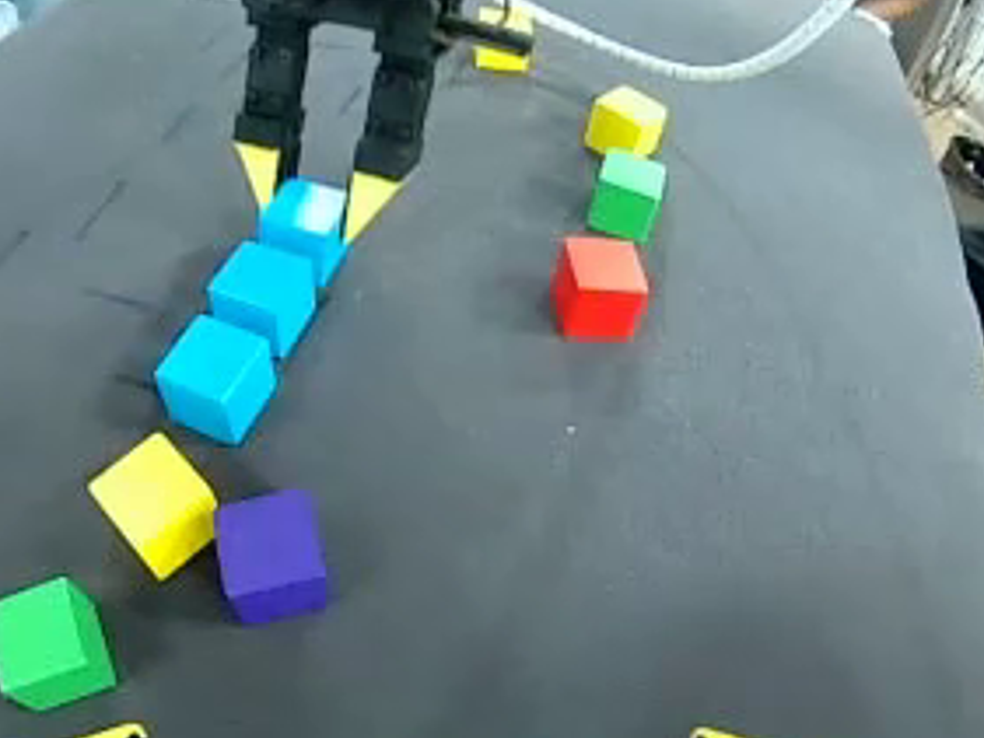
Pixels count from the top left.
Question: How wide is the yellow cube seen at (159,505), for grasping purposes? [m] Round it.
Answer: It measures about 0.04 m.

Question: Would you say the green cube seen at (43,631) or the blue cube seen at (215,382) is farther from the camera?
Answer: It would be the blue cube.

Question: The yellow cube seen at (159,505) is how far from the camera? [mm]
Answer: Its depth is about 219 mm.

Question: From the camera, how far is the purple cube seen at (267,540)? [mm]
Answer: Around 216 mm.

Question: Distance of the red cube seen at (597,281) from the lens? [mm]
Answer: Roughly 274 mm from the viewpoint.

